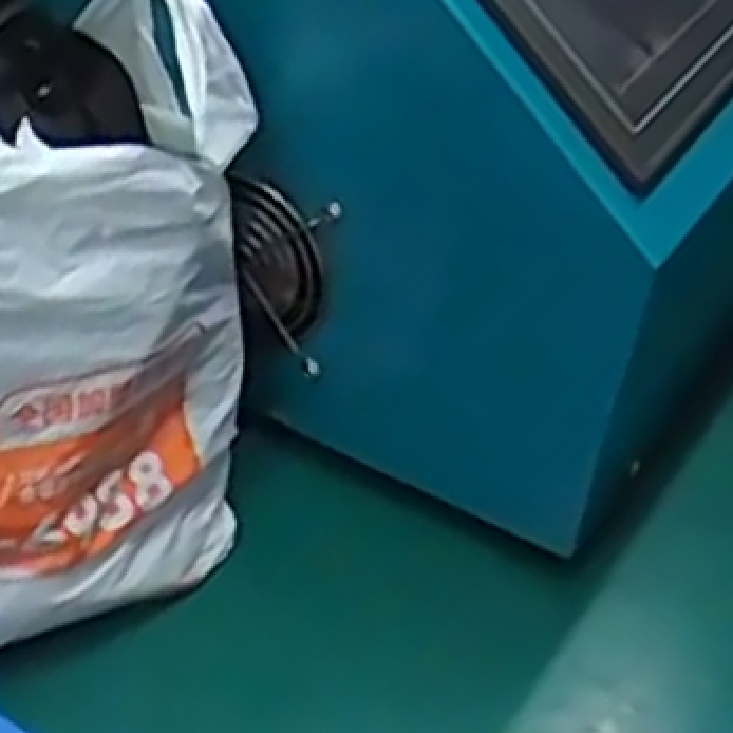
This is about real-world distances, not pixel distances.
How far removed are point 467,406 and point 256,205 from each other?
0.402 ft

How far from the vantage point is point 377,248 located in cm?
59.6

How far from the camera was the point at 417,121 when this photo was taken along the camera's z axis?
550 millimetres

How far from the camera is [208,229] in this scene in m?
0.526

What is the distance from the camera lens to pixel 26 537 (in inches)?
20.17

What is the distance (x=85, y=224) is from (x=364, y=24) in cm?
13.3

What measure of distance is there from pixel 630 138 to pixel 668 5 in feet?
0.276

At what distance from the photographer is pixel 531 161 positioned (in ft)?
1.753

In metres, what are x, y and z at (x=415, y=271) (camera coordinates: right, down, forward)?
(0.019, -0.038, 0.594)

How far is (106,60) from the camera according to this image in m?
0.603

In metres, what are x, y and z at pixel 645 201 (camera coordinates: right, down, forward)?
(0.099, -0.059, 0.539)

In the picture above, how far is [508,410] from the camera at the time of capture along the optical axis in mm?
608

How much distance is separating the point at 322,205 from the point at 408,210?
40mm

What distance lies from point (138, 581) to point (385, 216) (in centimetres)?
17.6

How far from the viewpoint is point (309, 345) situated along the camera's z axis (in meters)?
0.638

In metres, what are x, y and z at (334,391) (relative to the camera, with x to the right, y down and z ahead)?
(-0.015, 0.011, 0.645)

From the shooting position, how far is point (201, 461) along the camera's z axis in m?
0.580
